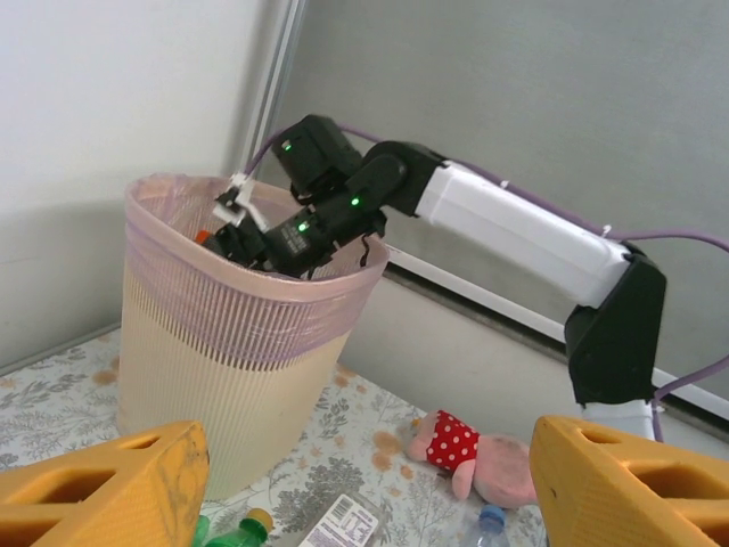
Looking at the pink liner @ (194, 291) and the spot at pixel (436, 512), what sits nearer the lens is the pink liner @ (194, 291).
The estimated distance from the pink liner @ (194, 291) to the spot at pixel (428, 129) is 0.54 meters.
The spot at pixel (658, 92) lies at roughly 0.65 meters from the camera.
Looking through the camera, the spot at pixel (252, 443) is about 0.48 meters away.
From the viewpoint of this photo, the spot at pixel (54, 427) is 0.52 meters away.
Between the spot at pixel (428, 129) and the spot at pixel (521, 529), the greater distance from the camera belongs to the spot at pixel (428, 129).
